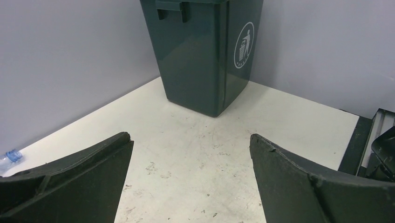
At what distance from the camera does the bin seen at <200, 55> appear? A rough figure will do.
Around 51 centimeters
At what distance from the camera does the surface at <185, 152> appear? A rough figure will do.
Around 53 centimeters
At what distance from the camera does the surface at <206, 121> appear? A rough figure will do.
Around 62 centimeters
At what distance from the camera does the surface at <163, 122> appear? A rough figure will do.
Around 63 centimeters
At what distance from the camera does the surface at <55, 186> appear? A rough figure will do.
Around 7 centimeters
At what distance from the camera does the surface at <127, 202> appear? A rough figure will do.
Around 43 centimeters
